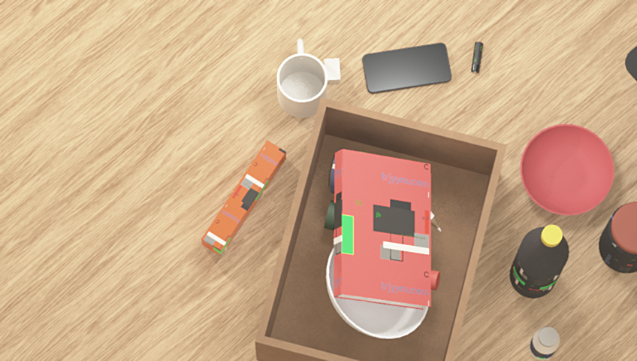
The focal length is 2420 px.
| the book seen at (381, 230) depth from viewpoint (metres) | 3.72 |
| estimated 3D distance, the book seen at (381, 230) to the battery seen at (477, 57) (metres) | 0.40 |
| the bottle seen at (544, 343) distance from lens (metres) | 3.77 |
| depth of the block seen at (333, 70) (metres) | 3.96 |
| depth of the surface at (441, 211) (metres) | 3.92 |
